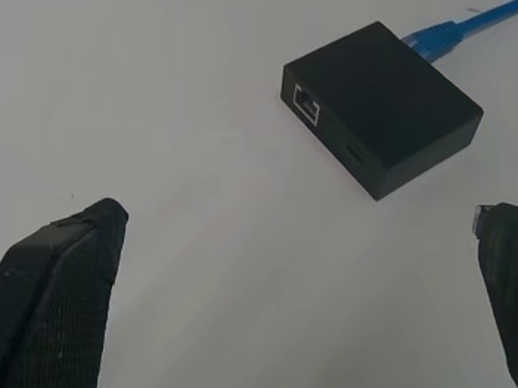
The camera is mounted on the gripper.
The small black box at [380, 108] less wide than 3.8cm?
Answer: no
